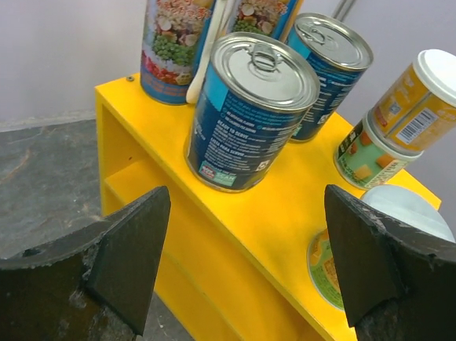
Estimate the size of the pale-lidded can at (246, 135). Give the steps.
Physical size ≈ 13.5 cm
Opposite edges: (231, 191), (274, 40)
Apparent size = √((274 − 231)² + (191 − 40)²) = 157 px
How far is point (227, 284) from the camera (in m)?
0.382
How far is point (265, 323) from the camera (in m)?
0.370
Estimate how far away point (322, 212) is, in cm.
30.3
